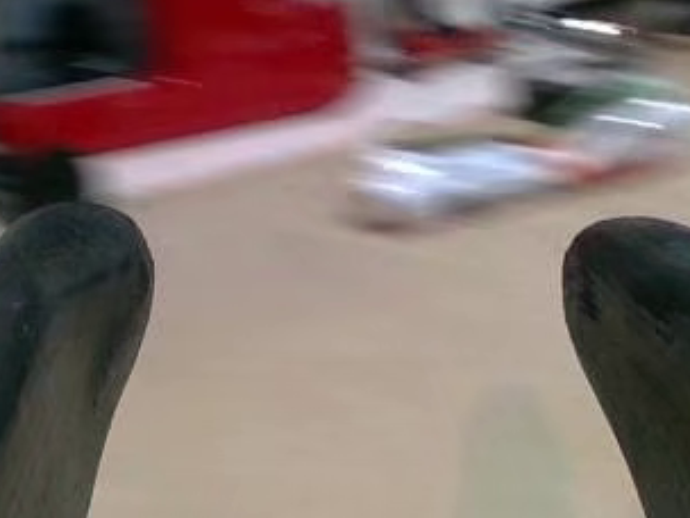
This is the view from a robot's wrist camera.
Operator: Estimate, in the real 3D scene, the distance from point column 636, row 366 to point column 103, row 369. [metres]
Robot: Around 0.052 m, point to point.
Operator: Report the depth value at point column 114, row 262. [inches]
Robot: Approximately 3.5 in.
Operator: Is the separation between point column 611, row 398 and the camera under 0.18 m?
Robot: yes
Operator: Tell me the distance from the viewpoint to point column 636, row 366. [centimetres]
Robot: Point column 636, row 366 sits about 9.2 cm away.
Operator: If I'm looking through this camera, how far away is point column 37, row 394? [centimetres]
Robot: Approximately 6.8 cm.
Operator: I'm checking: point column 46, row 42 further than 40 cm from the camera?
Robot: yes
